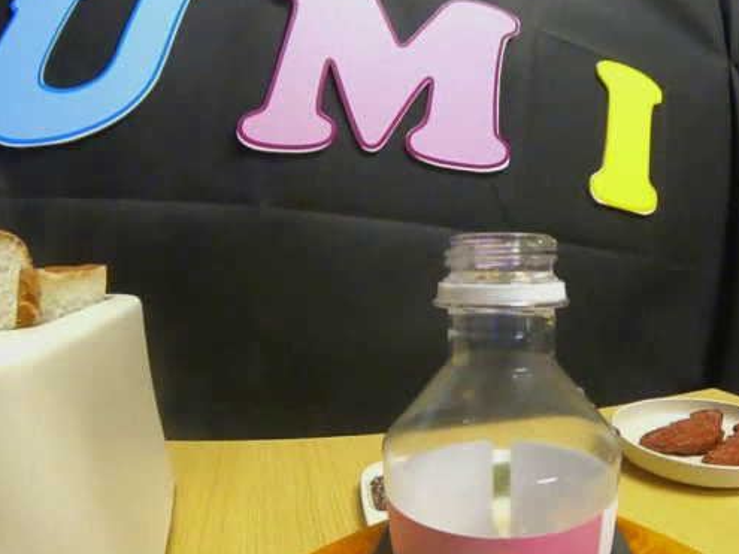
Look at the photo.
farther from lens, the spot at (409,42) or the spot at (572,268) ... the spot at (572,268)
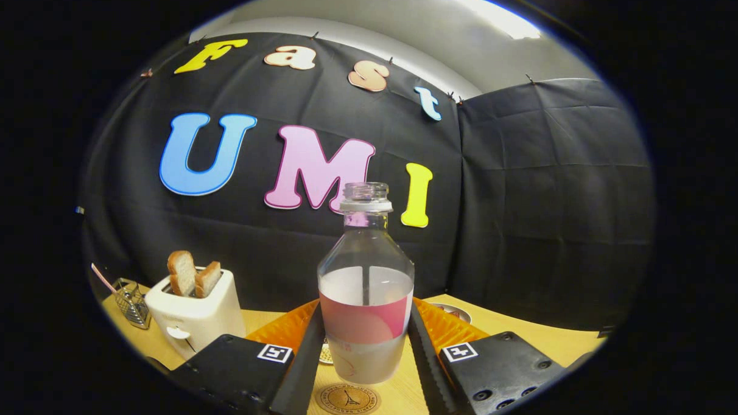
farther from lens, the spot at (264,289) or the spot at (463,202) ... the spot at (463,202)
